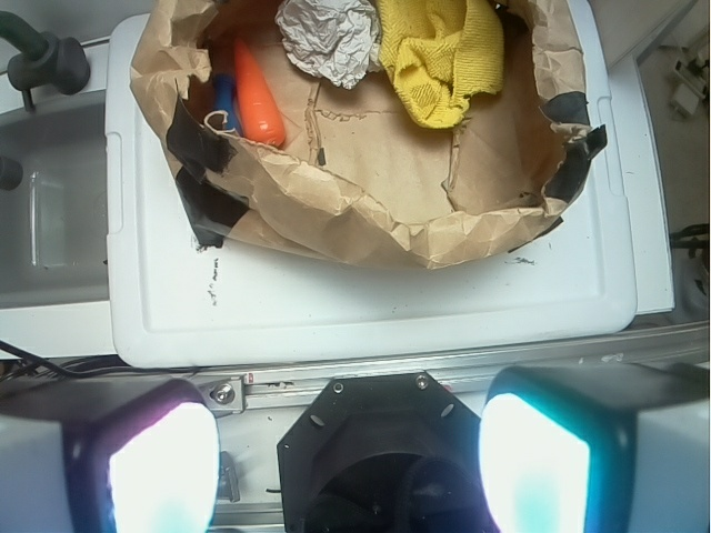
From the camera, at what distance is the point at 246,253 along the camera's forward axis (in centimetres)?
27.8

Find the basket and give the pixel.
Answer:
(332, 211)

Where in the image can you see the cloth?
(436, 57)

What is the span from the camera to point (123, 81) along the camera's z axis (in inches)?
11.23
